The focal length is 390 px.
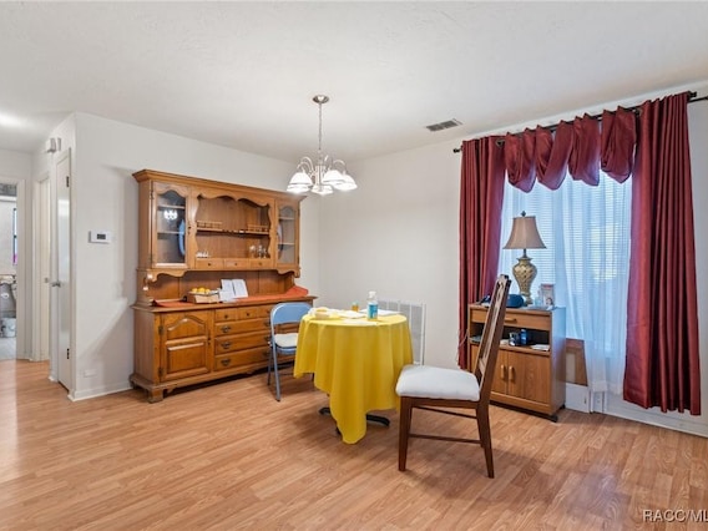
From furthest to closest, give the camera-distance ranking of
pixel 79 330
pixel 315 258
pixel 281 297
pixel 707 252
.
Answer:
pixel 315 258
pixel 281 297
pixel 79 330
pixel 707 252

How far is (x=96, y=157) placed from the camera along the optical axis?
3357mm

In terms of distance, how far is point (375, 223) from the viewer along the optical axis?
4672 millimetres

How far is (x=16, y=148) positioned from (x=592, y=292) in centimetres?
603

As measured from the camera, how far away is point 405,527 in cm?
179

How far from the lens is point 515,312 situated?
3.24m

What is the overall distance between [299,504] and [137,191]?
3.11 m

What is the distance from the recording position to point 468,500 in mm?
2012

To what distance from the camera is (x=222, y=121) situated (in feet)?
11.4

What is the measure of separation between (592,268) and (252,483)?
2.90 meters

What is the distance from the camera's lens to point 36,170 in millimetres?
4418

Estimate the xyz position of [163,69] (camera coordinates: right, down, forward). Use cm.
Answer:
(-123, -127, 249)

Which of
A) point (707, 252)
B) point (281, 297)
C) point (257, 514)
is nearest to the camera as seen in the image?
point (257, 514)

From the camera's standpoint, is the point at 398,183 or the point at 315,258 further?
the point at 315,258

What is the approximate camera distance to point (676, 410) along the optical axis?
288 cm

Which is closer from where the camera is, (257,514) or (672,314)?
(257,514)

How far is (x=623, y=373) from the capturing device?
3.05 meters

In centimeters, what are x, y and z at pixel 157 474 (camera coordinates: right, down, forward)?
(-110, 117, 216)

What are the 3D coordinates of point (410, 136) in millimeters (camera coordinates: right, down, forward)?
(554, -1276, 3926)

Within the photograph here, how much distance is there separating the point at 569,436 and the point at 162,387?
3.14 metres

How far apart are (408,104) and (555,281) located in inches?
74.9

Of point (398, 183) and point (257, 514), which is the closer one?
point (257, 514)

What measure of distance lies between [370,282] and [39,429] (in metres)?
3.31
